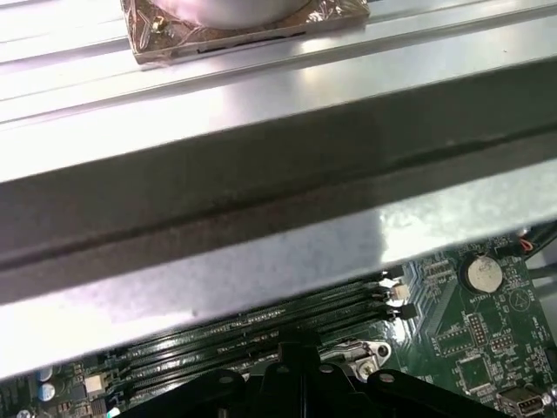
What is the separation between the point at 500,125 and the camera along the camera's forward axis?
0.131 ft

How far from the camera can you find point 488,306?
0.192 m

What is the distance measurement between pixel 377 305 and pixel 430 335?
39mm

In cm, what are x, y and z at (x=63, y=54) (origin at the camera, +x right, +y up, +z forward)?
(-13.9, 10.3, 22.1)

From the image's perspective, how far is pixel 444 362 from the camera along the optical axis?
18.5 centimetres

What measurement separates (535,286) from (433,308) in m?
0.080

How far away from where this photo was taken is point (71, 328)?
34mm

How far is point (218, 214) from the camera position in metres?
0.036

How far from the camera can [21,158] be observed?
0.205 meters

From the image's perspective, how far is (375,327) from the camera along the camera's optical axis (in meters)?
0.185

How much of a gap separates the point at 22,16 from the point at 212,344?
241 millimetres

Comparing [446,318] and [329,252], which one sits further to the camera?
[446,318]

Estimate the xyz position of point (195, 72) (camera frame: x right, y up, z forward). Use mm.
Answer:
(-55, 93, 226)

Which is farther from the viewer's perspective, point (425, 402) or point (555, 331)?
point (555, 331)

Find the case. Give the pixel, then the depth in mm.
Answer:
[278, 173], 37 mm

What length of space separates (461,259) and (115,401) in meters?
0.194

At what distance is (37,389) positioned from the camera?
16.1 cm

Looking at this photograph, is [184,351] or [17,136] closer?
[184,351]
